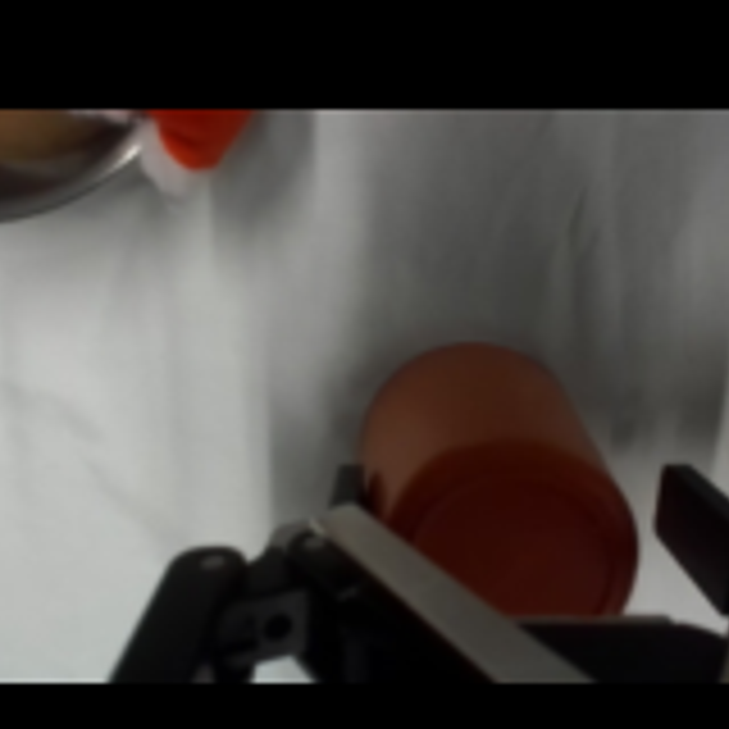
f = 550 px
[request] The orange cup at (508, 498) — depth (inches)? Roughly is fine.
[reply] Its depth is about 4 in.
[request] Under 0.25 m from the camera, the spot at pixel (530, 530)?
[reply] yes
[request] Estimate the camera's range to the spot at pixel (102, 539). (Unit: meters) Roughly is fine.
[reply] It's roughly 0.21 m from the lens.
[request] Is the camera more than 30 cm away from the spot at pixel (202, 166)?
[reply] no
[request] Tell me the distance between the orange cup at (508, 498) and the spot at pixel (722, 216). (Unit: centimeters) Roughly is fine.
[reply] Just about 13 cm.
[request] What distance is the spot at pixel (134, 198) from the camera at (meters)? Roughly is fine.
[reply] Approximately 0.19 m.
